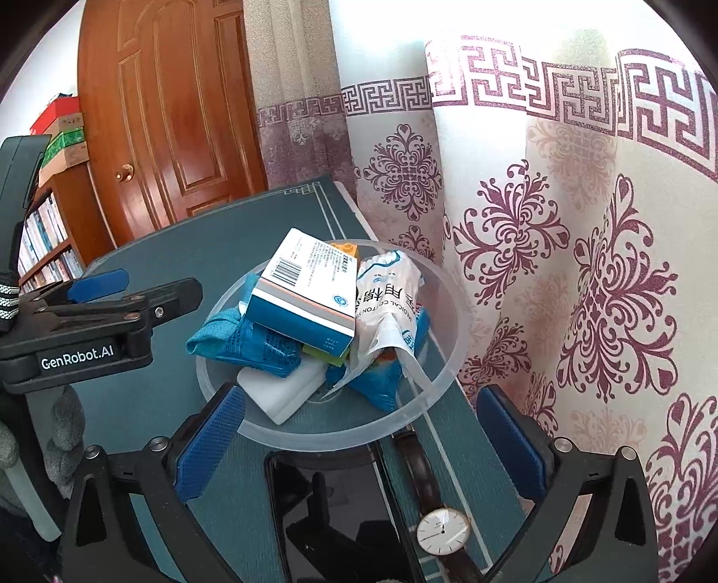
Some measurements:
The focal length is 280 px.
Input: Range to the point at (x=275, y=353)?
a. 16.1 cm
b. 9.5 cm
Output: a
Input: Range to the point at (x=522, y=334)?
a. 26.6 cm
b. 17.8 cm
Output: a
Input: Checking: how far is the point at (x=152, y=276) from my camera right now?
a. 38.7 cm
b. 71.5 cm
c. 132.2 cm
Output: a
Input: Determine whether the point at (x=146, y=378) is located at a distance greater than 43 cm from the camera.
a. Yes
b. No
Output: b
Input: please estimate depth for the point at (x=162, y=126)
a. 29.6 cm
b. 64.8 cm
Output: b
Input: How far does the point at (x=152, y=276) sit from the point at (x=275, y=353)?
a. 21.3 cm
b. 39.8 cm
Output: b
